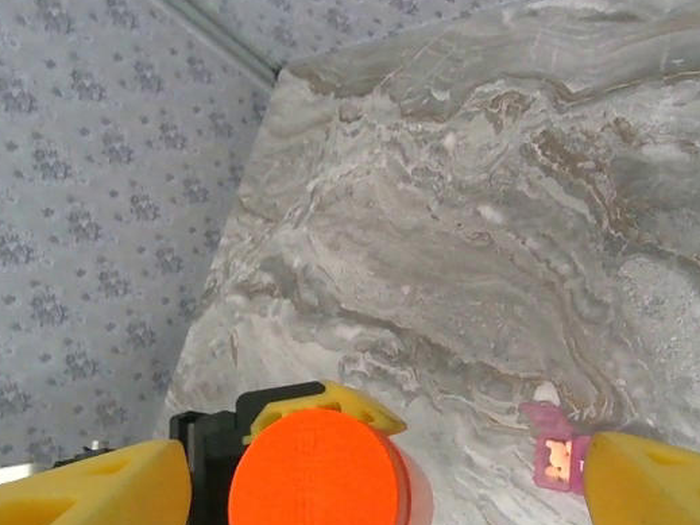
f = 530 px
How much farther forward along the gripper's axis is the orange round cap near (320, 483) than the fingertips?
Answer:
around 3.9 centimetres
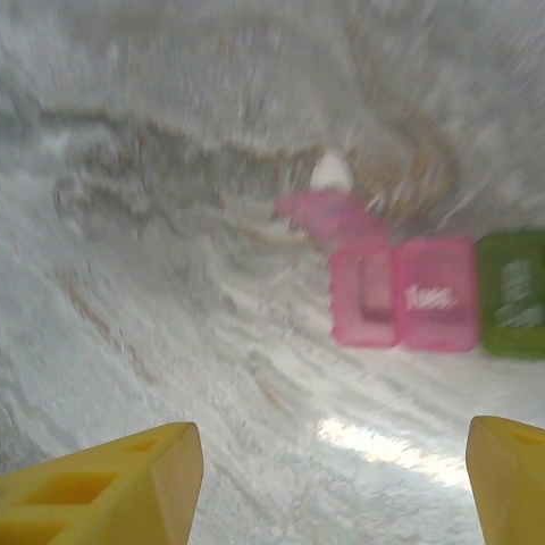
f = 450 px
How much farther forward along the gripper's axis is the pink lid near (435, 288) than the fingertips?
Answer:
around 6.9 centimetres
